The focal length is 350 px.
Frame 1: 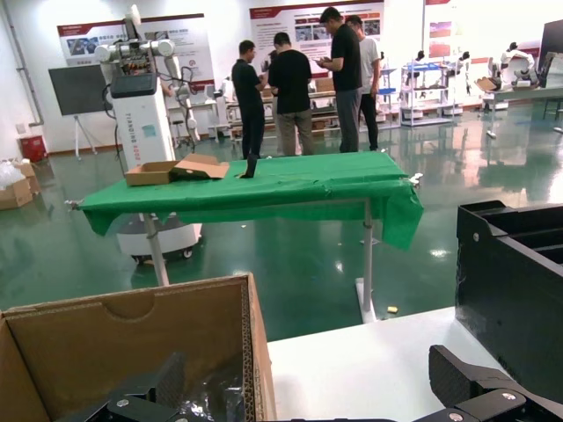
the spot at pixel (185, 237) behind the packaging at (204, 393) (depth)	1.90m
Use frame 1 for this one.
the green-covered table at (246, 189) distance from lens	1.20m
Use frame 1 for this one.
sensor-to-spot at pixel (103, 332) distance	0.33m
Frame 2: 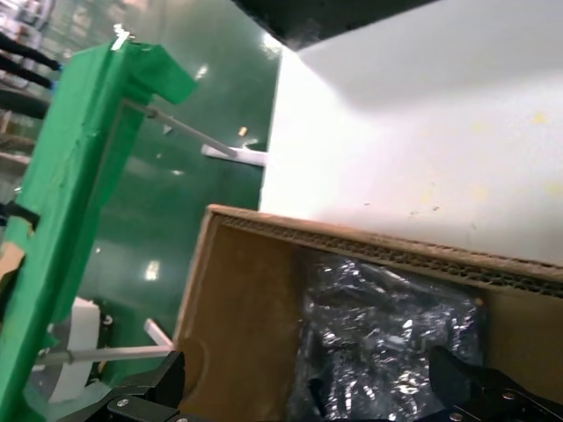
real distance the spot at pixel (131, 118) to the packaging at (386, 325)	1.37m
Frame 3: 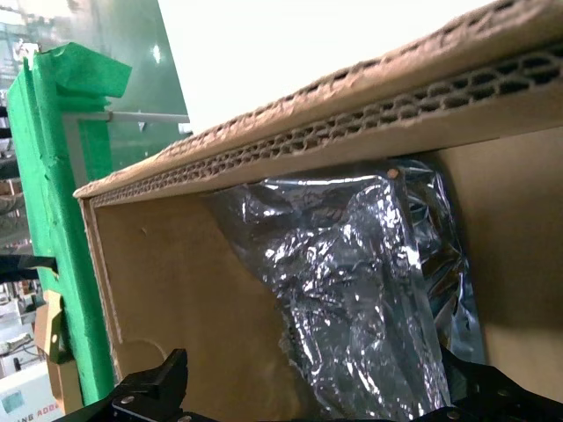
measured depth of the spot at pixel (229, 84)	0.34m
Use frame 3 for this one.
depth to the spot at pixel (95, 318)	0.95m
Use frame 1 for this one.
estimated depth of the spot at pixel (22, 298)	2.09m
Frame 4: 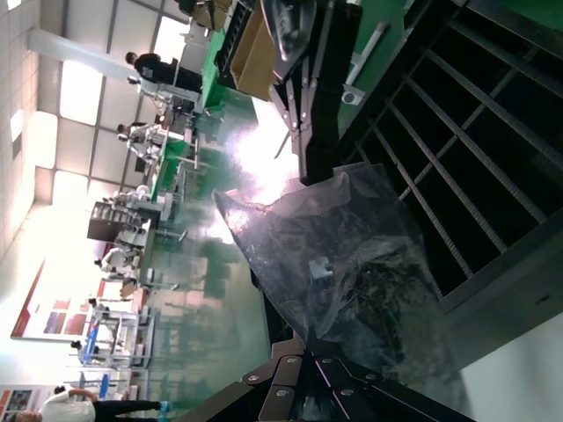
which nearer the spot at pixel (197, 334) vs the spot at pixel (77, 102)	The spot at pixel (197, 334)
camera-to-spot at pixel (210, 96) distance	2.80m
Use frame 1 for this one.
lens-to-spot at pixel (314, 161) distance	1.49m
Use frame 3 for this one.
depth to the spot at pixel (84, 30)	2.57m
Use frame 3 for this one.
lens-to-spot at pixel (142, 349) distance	0.22m
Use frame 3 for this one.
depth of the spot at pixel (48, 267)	1.07m
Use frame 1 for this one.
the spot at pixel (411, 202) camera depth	1.10m
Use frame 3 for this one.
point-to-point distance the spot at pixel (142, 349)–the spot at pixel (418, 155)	0.21m
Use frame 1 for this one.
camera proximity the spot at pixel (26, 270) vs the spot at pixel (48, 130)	The spot at pixel (26, 270)
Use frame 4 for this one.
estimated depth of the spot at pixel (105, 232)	7.86m
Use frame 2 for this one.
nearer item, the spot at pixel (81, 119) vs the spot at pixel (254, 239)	The spot at pixel (254, 239)
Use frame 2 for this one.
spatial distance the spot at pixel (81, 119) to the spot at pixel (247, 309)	0.95m
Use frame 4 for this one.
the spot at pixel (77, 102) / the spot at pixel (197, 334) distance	5.81m
